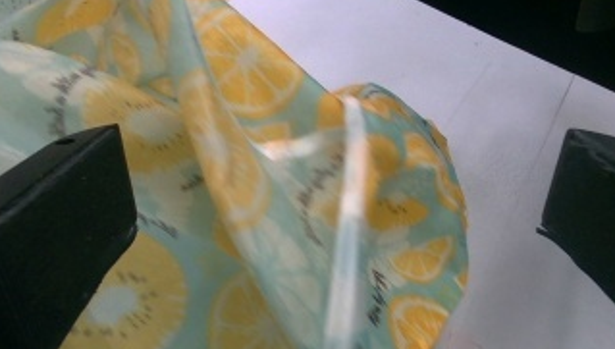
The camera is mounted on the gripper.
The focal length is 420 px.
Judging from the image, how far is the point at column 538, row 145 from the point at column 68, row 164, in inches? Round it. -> ~18 inches.
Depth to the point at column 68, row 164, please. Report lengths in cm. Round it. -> ~7 centimetres.
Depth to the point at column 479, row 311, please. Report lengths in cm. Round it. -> ~31 centimetres.
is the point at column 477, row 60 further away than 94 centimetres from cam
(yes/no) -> No.
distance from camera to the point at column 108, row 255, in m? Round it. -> ~0.08 metres.
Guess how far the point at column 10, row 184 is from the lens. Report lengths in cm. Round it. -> ~6 centimetres.
